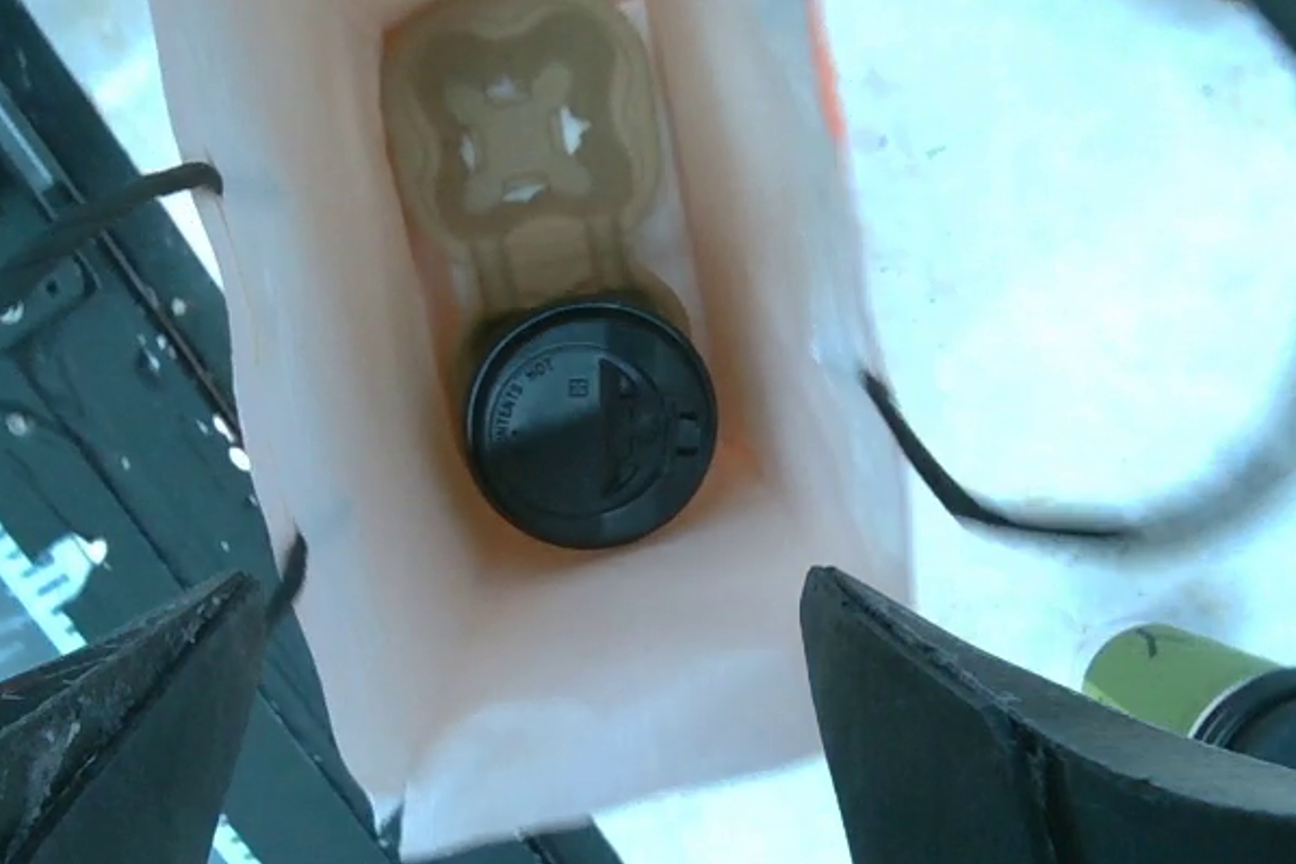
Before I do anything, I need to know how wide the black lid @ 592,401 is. 8.6 centimetres
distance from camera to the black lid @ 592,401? 32.1 centimetres
